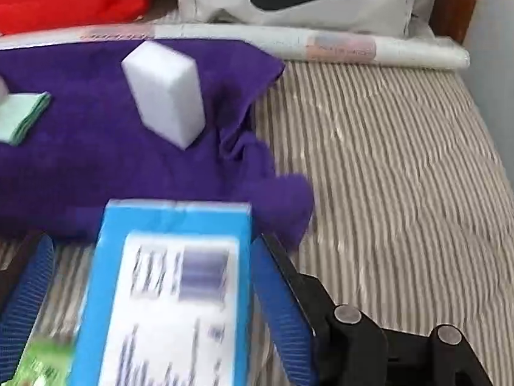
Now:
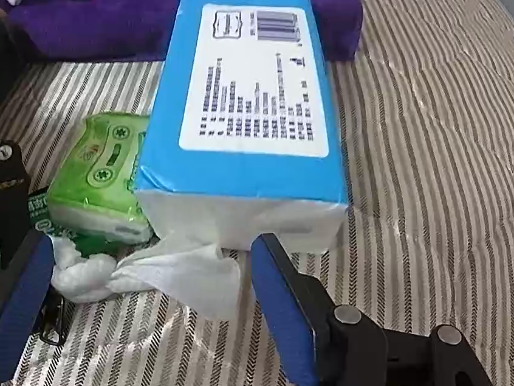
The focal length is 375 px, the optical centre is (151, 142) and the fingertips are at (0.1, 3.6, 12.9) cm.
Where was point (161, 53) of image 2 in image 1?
[92, 242]
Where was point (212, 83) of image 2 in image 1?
[125, 360]
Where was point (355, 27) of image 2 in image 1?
[304, 218]
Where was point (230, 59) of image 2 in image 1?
[146, 328]
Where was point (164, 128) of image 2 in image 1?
out of view
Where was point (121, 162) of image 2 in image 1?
out of view
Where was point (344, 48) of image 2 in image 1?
[289, 239]
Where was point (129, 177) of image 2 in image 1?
out of view
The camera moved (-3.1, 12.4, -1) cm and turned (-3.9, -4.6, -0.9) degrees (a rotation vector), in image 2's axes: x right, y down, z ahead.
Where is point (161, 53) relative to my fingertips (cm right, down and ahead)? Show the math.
In image 1: (92, 242)
Lens distortion: small
Corrected for the turn = (92, 242) rotated by (3.9, 4.6, 0.9) degrees = (122, 214)
Disparity in y = 214 - 53 = 161 px
Pixels from centre = 214 - 142 = 72 px
Depth = (focal length * move down - pixels from centre * move ahead) / disparity = (375 * 12.4 - 72 * (-1)) / 161 = (4650 - (-72)) / 161 = 4722 / 161 = 29.3 cm
Right of the camera = (x - centre x) * depth / focal length = (161 - 151) * 29.3 / 375 = 0.8 cm
Down from the camera = (y - centre y) * depth / focal length = (53 - 142) * 29.3 / 375 = -7.0 cm
Offset = (right, down, depth) - fingertips = (0.8, -7.0, 29.3) - (0.1, 3.6, 12.9) = (0.7, -10.6, 16.4) cm
Would the fingertips close on that exact spot? no
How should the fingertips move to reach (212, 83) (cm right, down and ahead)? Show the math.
In image 1: (125, 360)
Lens distortion: too large to triangulate
Depth by eye ~ 17.8 cm
Right of the camera = (x - centre x) * depth / focal length = (212 - 151) * 17.8 / 375 = 2.9 cm
Down from the camera = (y - centre y) * depth / focal length = (83 - 142) * 17.8 / 375 = -2.8 cm
Offset = (right, down, depth) - fingertips = (2.9, -2.8, 17.8) - (0.1, 3.6, 12.9) = (2.8, -6.4, 4.9) cm
Would the fingertips close on that exact spot? no
